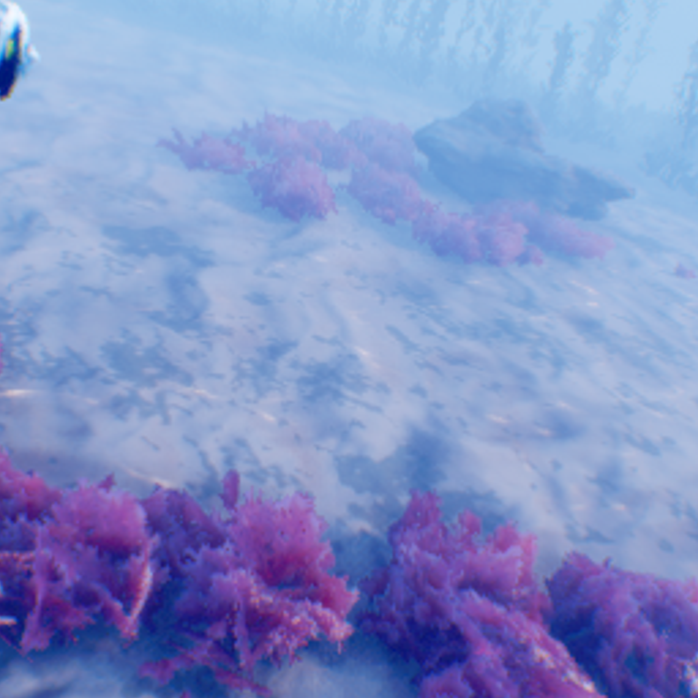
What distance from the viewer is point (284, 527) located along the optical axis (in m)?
5.71

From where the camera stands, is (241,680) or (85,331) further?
(85,331)

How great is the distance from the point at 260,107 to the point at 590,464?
47.7 ft

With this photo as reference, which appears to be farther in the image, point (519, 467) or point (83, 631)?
point (519, 467)

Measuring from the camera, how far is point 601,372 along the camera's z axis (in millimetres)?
10803

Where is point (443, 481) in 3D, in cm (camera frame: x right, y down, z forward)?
(81, 114, 769)

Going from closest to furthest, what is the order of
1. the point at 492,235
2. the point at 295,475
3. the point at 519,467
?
the point at 295,475 < the point at 519,467 < the point at 492,235

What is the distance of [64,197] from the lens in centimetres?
1181

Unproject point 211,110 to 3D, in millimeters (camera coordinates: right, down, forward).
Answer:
(-3077, -5311, 19035)

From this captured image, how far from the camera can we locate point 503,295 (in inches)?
492

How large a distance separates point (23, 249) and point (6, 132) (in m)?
4.99

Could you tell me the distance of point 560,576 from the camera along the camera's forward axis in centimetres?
634

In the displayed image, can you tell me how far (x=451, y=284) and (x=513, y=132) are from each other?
6894 millimetres

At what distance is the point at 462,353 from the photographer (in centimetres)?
1030

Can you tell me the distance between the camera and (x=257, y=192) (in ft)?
45.3

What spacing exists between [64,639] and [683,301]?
469 inches

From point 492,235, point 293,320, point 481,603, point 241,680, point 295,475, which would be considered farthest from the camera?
point 492,235

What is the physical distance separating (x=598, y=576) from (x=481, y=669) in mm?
1371

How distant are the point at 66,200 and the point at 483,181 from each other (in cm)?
856

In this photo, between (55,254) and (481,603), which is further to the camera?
(55,254)

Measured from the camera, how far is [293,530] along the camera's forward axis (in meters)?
5.73

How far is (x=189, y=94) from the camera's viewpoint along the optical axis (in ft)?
65.9

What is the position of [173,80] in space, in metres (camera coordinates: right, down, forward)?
(-4.36, -6.64, 21.10)
